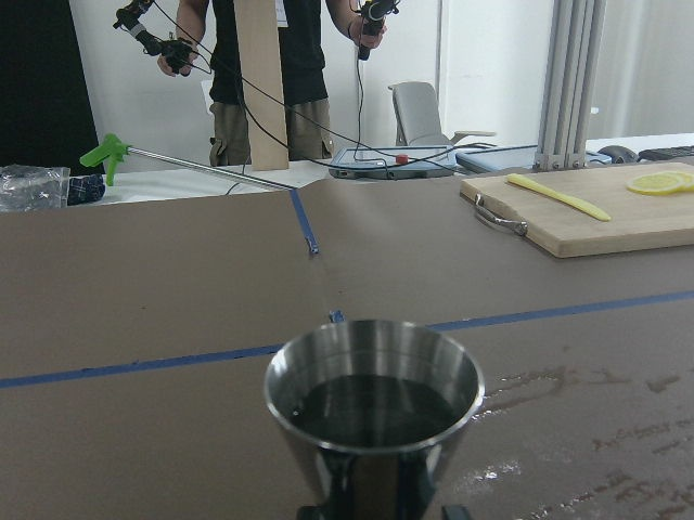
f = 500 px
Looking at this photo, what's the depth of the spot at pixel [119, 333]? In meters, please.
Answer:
0.364
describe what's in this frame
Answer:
A metal cup sits in front of the camera over a brown-covered table with blue tape lines, with a wooden cutting board to the right and a person holding black devices in the background.
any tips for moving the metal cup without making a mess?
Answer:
Keep it upright and move it slowly, since there looks to be liquid inside.
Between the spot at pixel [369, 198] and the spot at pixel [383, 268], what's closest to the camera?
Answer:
spot at pixel [383, 268]
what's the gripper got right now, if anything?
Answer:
It appears to be holding a shiny metal cup.
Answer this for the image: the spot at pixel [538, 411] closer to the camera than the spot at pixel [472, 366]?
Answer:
No.
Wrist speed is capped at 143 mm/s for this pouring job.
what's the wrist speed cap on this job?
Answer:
143 mm/s
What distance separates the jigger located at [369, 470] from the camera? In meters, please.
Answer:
0.144
